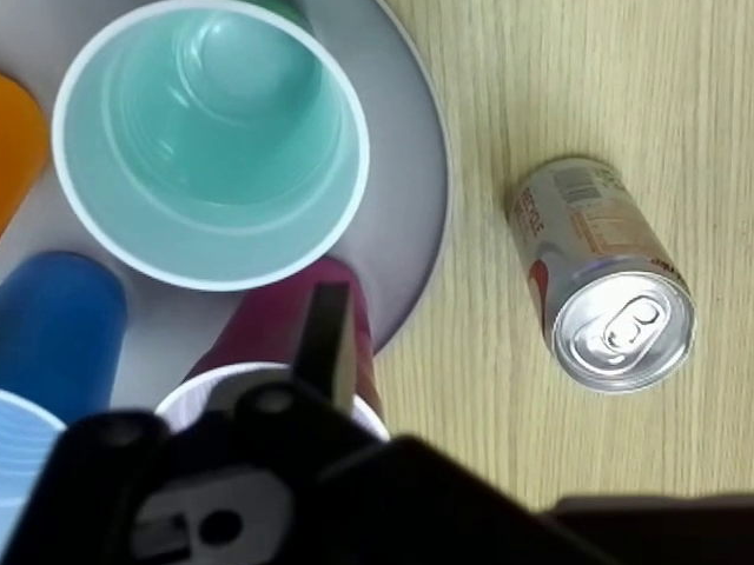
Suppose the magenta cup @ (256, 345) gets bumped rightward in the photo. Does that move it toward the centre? yes
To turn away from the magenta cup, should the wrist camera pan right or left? right
